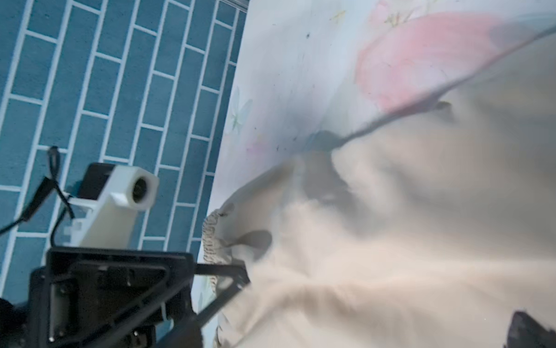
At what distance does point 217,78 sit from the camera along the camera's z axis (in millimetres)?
647

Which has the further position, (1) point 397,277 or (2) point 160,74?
(2) point 160,74

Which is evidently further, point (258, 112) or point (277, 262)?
point (258, 112)

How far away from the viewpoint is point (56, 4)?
0.545 meters

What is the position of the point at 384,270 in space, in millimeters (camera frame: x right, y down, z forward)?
(61, 52, 173)

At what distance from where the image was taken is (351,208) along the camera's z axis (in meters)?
0.192

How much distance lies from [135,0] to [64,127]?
22.5cm

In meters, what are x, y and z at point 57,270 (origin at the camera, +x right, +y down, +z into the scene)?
(-0.117, 0.048, 0.208)

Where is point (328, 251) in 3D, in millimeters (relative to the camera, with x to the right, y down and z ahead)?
(33, 46, 200)

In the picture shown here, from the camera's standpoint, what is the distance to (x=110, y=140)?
1.963ft

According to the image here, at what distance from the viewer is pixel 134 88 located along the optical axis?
1.964 feet

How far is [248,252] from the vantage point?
287 millimetres

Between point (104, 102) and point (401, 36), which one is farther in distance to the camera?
point (104, 102)

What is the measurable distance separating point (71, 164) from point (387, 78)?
537 millimetres

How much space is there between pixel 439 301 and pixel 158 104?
1.884ft

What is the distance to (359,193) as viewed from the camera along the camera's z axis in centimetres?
19.3

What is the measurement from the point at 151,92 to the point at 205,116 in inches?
3.77

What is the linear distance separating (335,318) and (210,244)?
0.159m

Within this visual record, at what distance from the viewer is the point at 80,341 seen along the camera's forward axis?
0.661 ft

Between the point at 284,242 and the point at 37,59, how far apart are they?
51.1 cm

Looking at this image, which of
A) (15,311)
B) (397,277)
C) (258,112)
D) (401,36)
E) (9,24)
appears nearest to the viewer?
(397,277)

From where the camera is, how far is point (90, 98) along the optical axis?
57.9 centimetres

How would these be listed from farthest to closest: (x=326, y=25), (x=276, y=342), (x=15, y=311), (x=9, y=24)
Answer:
(x=9, y=24), (x=326, y=25), (x=276, y=342), (x=15, y=311)
